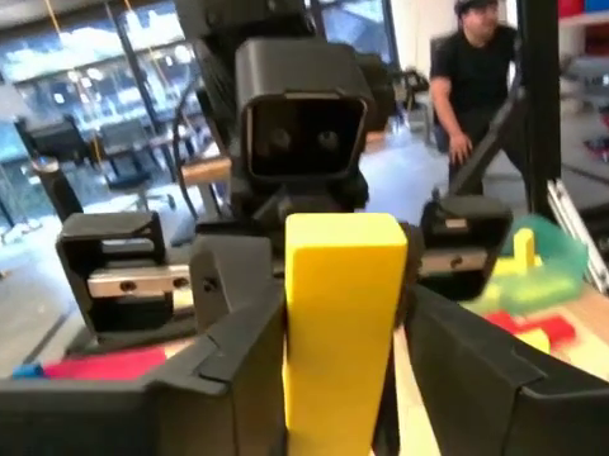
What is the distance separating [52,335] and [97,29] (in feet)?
8.61

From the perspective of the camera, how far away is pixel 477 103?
6.836 feet

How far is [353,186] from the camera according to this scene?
181mm

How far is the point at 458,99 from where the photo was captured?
6.922 feet

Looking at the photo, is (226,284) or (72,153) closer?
(226,284)

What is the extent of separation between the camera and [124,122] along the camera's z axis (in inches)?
145.56

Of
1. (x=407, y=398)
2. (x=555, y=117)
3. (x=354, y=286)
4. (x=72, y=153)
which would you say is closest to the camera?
(x=354, y=286)

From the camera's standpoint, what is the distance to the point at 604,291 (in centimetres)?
48.4

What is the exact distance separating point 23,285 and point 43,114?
1.53 metres

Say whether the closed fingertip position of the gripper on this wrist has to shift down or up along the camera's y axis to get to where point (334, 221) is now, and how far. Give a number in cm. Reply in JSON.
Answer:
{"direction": "up", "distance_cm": 2.2}

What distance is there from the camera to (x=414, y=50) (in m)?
3.81

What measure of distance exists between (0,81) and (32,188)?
0.93 m

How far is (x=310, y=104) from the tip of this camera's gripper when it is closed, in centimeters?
7.5

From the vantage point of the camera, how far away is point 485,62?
1996 millimetres

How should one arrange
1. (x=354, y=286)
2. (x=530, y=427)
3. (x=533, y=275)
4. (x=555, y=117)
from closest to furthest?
1. (x=530, y=427)
2. (x=354, y=286)
3. (x=533, y=275)
4. (x=555, y=117)

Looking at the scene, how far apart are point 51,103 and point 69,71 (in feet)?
1.06

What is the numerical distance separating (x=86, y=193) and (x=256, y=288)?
4.02 metres

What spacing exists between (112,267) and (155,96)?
395.7 centimetres

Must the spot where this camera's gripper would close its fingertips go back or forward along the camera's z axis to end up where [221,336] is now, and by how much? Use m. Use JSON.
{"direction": "back", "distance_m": 0.036}

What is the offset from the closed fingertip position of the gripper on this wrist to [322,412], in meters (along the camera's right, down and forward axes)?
(-0.007, 0.030, 0.001)

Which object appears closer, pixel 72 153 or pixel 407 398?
pixel 407 398

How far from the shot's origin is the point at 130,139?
363.2 centimetres

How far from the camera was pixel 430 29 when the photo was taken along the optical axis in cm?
375.6

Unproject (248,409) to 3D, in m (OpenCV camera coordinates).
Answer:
(-0.009, 0.028, 0.063)

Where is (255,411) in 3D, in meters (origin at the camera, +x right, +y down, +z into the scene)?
(-0.008, 0.030, 0.068)

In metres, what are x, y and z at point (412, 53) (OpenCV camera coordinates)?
(1.015, -1.631, 3.824)

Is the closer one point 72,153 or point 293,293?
point 293,293
